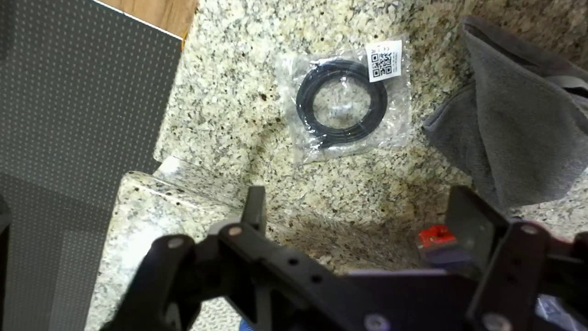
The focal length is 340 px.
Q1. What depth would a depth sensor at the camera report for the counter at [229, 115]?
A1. approx. 53.0 centimeters

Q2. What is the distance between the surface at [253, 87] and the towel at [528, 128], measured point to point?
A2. approx. 39.9 centimeters

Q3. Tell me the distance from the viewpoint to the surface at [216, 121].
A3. approx. 53.6 centimeters

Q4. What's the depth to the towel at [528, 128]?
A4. approx. 47.5 centimeters

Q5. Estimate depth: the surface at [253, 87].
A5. approx. 50.9 centimeters

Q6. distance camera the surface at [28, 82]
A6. approx. 139.5 centimeters

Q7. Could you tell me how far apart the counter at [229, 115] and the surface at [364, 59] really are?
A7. approx. 22.1 centimeters

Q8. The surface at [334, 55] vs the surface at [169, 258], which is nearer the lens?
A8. the surface at [169, 258]

